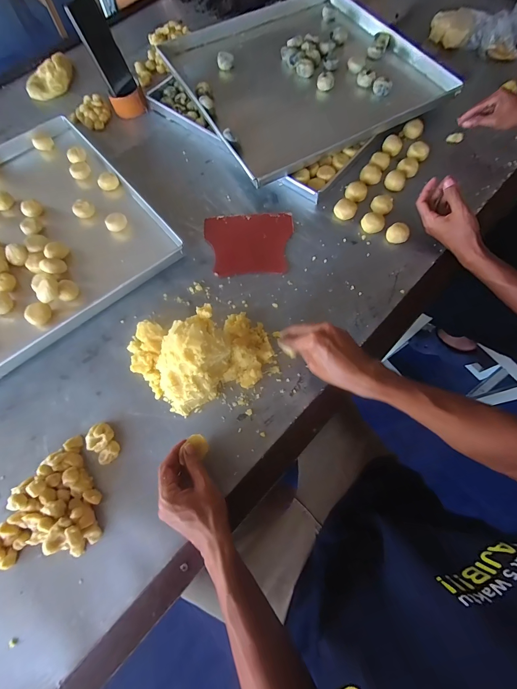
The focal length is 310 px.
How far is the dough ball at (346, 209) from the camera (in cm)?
60.6
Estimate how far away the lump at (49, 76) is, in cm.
76.7
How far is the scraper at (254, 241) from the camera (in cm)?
59.0
